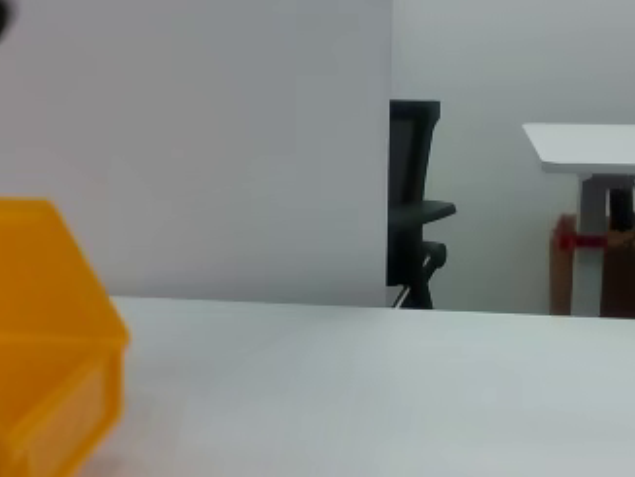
From this vantage point, how far off is the point at column 400, row 474 (mm)? Reply in plain English. The camera sees the point at column 400, row 474 at a depth of 526 millimetres.
Find the depth of the point at column 113, row 94. (Unit: mm) Reply in plain English. The z-distance from the camera to the point at column 113, row 94 is 816 millimetres.
Distance of the point at column 267, row 355 from camera < 340 millimetres? Return a boolean. False
Camera distance of the point at column 145, row 398 (mm)? Reply in plain English. By my estimate, the point at column 145, row 398 is 620 millimetres from the camera.
Would you say the point at column 589, row 41 or the point at column 207, row 312 is farther from the camera? Reply in plain English. Comparing the point at column 207, row 312 and the point at column 589, row 41, the more distant object is the point at column 589, row 41.
Between the point at column 589, row 41 and the point at column 400, row 474, how far is it (mm)? Reply in plain English. The actual distance between the point at column 400, row 474 and the point at column 589, row 41 is close to 2304 millimetres.
In the actual world, the point at column 145, row 398 is how far from the point at column 207, row 312 (mm)? Reply in plain English. The Euclidean distance from the point at column 145, row 398 to the point at column 207, row 312 measures 164 millimetres.
